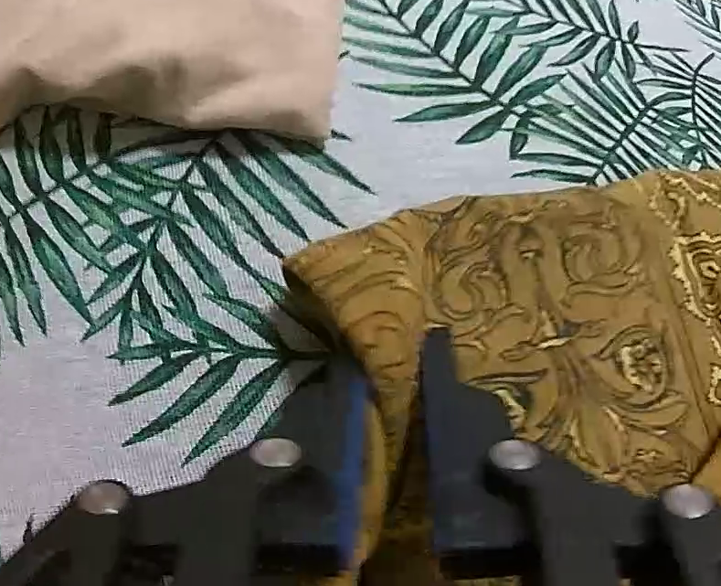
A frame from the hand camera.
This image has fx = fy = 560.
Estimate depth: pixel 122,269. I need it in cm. 13.3
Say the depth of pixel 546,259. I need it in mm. 139
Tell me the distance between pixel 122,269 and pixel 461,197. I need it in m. 0.091
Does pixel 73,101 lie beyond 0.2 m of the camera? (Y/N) N
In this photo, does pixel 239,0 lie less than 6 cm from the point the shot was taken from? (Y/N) N
